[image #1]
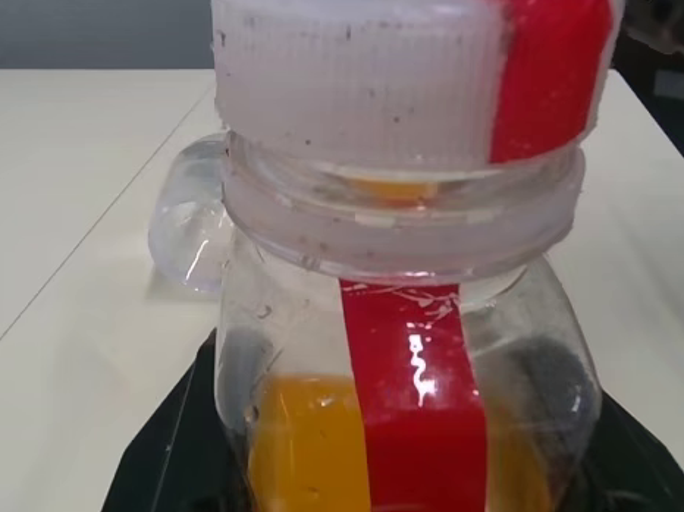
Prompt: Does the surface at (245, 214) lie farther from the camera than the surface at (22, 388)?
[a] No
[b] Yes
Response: [a]

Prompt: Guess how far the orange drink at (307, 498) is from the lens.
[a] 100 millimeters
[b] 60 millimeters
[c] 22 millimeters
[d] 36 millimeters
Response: [b]

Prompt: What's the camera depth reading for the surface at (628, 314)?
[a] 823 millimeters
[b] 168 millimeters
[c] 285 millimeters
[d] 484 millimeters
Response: [c]

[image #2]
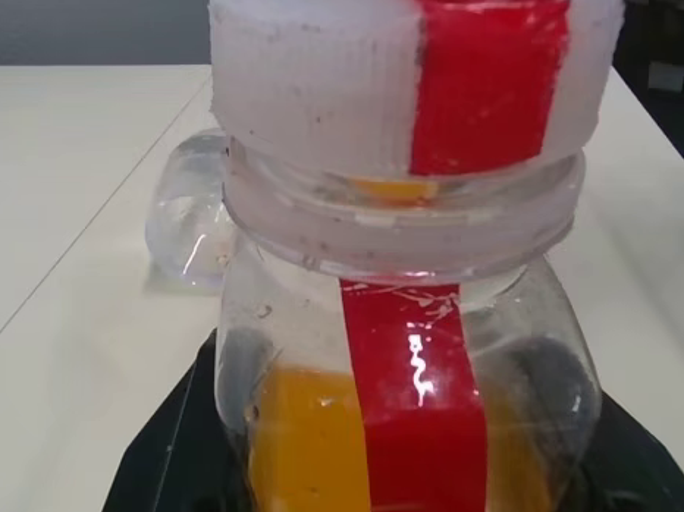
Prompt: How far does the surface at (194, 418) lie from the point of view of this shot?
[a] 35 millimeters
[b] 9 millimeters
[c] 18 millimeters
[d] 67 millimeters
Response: [d]

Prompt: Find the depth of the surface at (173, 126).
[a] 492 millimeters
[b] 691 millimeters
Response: [a]

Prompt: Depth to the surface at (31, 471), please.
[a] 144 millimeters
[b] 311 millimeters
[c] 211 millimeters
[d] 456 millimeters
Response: [c]

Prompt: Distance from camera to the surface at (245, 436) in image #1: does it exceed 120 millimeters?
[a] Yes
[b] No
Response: [b]

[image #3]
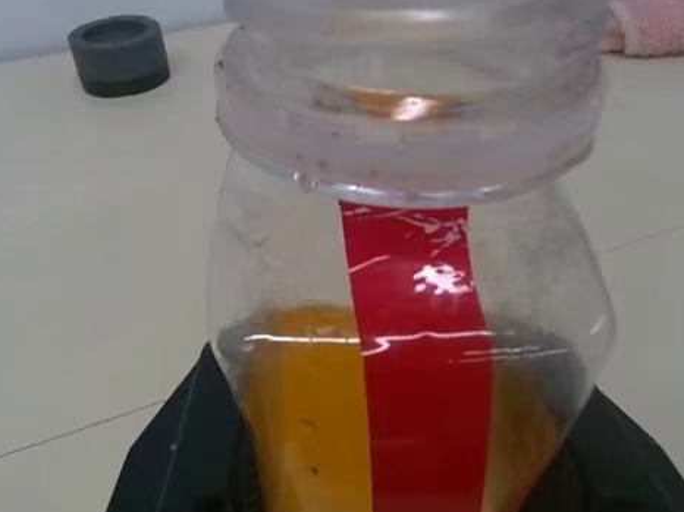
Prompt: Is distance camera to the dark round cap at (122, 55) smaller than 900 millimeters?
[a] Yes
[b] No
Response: [a]

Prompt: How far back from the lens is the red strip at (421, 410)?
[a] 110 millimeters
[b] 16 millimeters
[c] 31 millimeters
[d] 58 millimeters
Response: [d]

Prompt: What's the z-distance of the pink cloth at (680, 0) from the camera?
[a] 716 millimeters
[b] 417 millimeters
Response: [b]

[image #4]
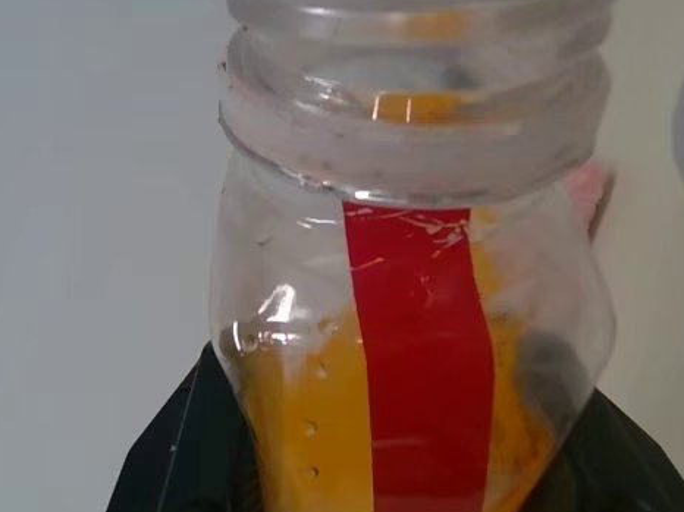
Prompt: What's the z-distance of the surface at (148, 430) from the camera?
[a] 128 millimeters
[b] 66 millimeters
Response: [b]

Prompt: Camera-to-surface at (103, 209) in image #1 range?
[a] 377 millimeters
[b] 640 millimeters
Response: [a]

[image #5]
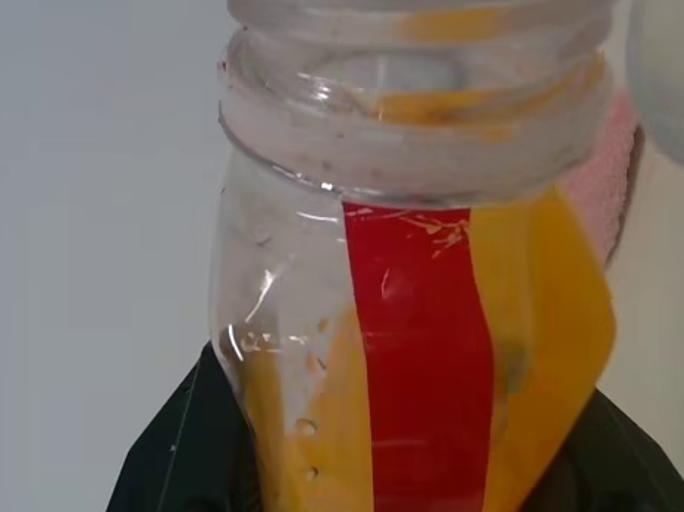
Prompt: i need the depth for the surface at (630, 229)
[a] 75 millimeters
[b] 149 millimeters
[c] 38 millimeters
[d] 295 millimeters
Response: [d]

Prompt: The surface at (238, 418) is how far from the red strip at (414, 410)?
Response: 21 millimeters.

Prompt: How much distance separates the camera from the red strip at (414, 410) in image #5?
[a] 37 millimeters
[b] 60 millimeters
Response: [b]

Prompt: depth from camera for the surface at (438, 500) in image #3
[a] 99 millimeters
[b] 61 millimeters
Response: [b]

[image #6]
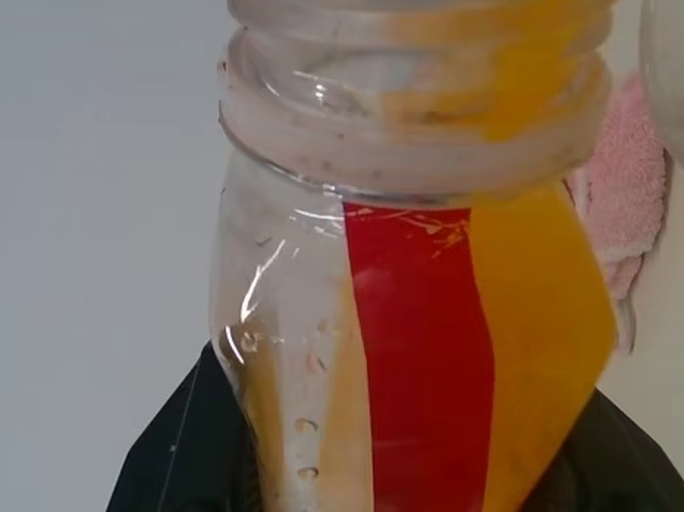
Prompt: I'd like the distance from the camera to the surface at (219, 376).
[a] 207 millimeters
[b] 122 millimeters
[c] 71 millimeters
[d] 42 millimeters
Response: [c]

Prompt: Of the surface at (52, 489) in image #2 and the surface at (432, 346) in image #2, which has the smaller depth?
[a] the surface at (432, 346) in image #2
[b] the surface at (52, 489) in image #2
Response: [a]

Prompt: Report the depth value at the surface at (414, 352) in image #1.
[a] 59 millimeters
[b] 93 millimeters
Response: [a]

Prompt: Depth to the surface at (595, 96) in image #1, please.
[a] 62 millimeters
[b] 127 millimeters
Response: [a]

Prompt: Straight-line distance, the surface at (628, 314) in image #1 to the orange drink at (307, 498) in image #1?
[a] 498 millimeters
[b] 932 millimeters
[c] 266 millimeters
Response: [c]

